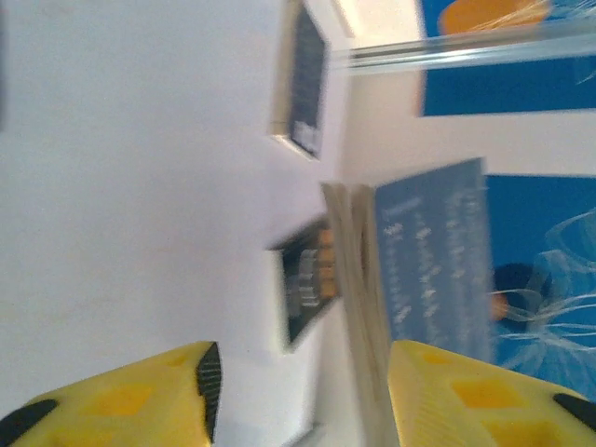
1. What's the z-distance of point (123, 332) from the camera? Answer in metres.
0.265 metres
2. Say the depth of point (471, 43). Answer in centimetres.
65.8 centimetres
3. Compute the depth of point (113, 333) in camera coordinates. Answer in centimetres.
25.7 centimetres
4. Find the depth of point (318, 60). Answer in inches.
21.1 inches
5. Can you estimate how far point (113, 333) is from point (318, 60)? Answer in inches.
17.8 inches
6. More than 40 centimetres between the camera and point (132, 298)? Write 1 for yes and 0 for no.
0
